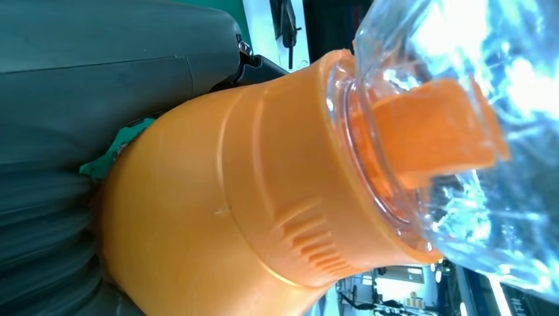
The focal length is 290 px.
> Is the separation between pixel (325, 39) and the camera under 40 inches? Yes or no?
No.
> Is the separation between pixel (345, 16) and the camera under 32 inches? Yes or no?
No.
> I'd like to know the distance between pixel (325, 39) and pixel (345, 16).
0.191 metres.
